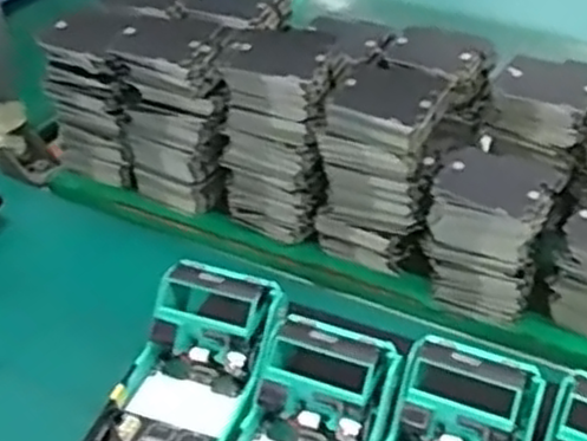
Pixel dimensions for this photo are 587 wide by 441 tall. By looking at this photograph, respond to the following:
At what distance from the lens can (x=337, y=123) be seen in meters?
0.520

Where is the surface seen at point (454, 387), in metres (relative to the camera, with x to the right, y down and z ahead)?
(0.096, 0.098, 0.481)

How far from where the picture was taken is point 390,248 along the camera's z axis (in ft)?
1.908

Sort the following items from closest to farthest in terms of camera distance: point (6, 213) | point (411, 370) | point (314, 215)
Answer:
point (411, 370) < point (314, 215) < point (6, 213)

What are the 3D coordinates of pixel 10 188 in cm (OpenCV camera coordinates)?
(-23.1, -2.8, 70.0)

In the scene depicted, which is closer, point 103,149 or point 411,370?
point 411,370

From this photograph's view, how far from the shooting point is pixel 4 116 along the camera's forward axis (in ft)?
2.267

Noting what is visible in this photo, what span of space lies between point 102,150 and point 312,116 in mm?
201

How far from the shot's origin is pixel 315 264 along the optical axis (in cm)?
62.0

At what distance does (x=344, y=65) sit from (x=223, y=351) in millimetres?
203

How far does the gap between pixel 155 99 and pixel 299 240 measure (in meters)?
0.149

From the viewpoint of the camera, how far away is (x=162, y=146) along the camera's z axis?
61.8 cm

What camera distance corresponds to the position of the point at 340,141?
0.524m

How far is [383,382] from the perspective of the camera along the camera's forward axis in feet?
1.532

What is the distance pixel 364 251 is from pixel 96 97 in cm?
22.7

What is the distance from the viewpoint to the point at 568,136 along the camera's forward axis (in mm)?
555

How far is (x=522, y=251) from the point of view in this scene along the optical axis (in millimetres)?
516

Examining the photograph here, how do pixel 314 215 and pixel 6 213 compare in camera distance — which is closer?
pixel 314 215

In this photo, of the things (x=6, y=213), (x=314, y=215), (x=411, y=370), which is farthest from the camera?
(x=6, y=213)

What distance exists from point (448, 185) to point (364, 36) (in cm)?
16.6

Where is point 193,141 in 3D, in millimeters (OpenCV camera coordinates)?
(-71, -58, 597)

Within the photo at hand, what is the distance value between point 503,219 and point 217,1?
291 millimetres
